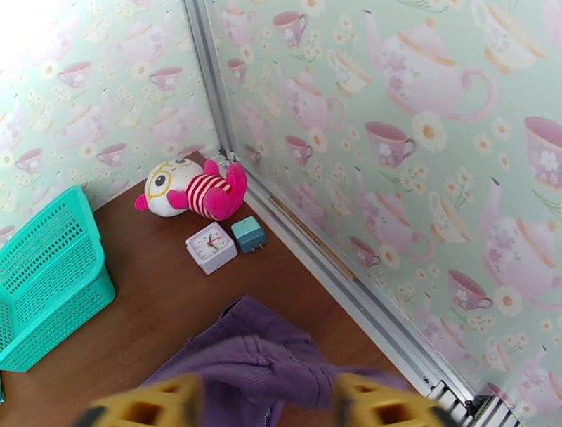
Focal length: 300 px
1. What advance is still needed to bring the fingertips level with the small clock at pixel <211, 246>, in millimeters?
326 mm
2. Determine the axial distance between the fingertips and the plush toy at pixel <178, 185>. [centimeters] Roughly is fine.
39 cm
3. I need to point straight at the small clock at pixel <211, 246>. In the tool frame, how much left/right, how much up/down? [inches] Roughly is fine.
left 4 in, down 5 in
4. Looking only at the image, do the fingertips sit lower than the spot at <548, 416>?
no
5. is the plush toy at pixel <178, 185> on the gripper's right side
no
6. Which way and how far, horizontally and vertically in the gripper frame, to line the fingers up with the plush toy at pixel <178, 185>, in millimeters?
left 162 mm, down 58 mm
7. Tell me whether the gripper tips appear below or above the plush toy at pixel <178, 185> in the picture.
below
